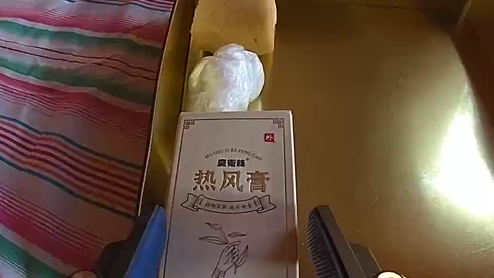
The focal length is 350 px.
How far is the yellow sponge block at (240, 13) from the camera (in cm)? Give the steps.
Physical span ≈ 5.7 cm
Edge pixels: (195, 11), (276, 16)
Span in the image = √((276 - 195)² + (16 - 11)²) = 81 px
Distance = focal length · physical span / span in the image = 350 · 5.7 / 81 = 24.6 cm
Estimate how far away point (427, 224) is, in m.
0.17
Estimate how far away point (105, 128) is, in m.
0.22
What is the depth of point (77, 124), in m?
0.22
